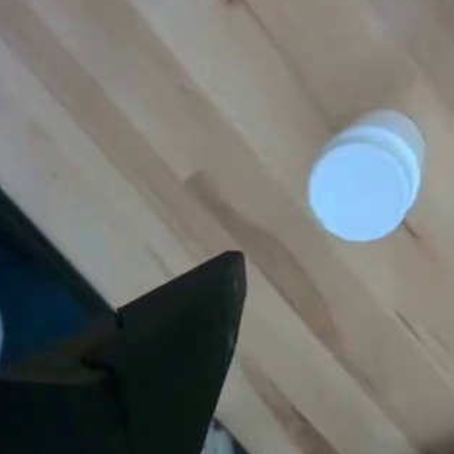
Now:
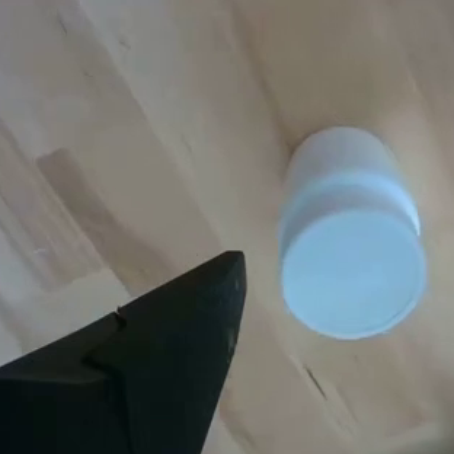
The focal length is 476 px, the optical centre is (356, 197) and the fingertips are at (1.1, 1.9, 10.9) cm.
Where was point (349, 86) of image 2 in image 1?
[369, 79]
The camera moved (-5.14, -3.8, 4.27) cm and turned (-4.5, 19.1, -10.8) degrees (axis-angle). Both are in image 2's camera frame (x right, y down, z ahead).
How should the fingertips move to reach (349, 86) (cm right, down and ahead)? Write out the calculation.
Same point in image 1: (369, 79)
Lens distortion: small
Without the rotation = (369, 79) rotated by (4.5, -19.1, 10.8) degrees = (233, 22)
Disparity in x = 233 - 349 = -116 px
Pixels from centre = 233 - 356 = -123 px
Depth = (focal length * move right - pixels from centre * move ahead) / disparity = (476 * (-5.14) - (-123) * 4.27) / (-116) = (-2446.64 - (-525.21)) / (-116) = -1921.43 / (-116) = 16.6 cm
Right of the camera = (x - centre x) * depth / focal length = (349 - 356) * 16.6 / 476 = -0.2 cm
Down from the camera = (y - centre y) * depth / focal length = (86 - 197) * 16.6 / 476 = -3.9 cm
Offset = (right, down, depth) - fingertips = (-0.2, -3.9, 16.6) - (1.1, 1.9, 10.9) = (-1.3, -5.8, 5.7) cm
Between the fingers? no
